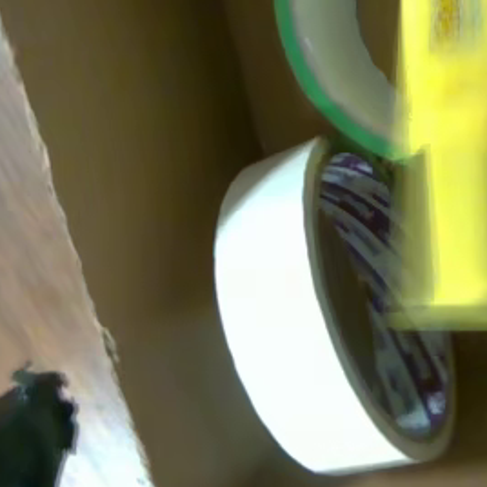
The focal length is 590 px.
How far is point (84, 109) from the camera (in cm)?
13.6
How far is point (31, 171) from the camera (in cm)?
26.2
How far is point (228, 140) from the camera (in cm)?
19.4
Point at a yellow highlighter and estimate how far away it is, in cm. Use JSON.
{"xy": [466, 295], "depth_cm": 11.6}
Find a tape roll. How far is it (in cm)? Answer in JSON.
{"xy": [347, 382], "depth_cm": 12.4}
